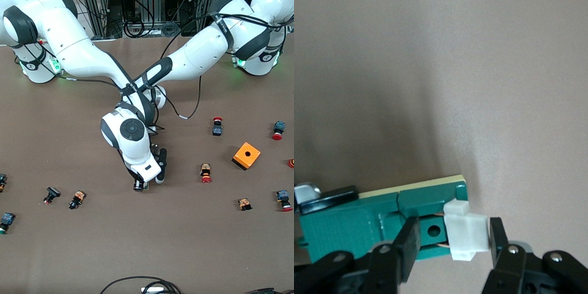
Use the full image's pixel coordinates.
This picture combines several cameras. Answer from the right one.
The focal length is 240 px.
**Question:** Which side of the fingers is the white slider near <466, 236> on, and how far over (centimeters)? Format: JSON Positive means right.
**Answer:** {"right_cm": 1.0}

